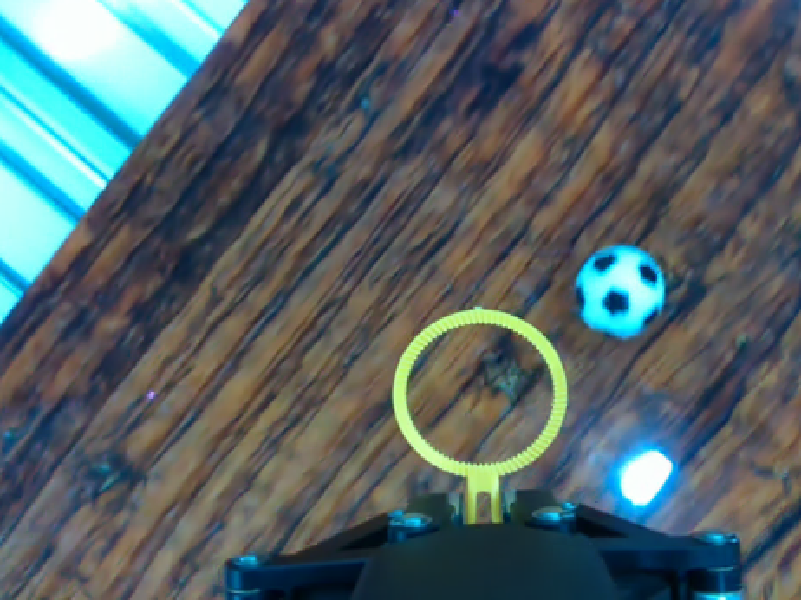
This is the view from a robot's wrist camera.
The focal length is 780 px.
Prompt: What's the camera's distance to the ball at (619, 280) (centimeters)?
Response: 29.7cm

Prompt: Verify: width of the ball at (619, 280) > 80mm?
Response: nope

